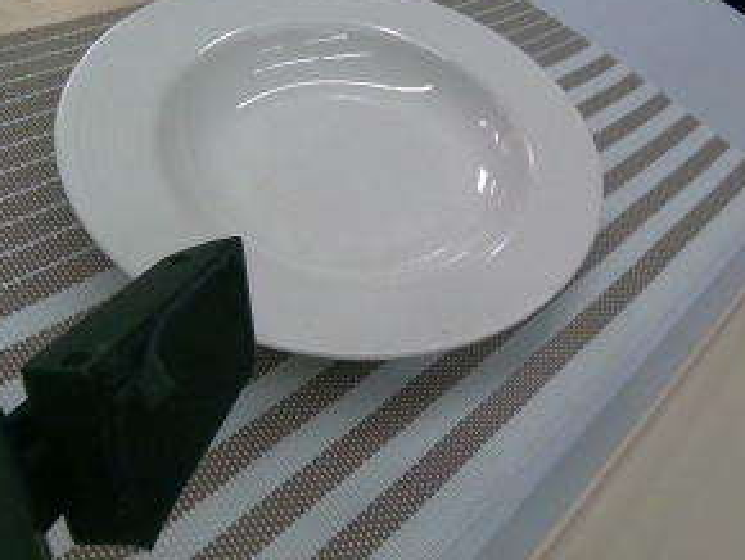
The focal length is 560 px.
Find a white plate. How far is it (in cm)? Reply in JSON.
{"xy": [301, 114], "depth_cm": 26.3}
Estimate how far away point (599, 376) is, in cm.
22.5
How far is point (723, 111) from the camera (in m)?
0.37
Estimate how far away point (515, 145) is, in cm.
26.1
